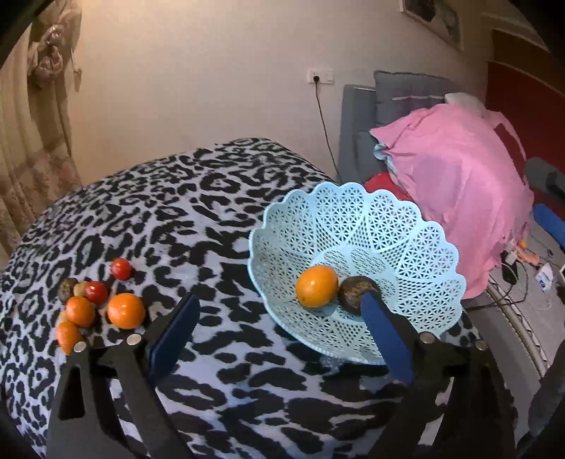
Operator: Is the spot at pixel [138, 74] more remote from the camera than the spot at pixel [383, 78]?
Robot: Nope
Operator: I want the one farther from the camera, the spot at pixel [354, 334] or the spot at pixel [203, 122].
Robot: The spot at pixel [203, 122]
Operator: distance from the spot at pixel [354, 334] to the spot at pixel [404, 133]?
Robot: ~1.242m
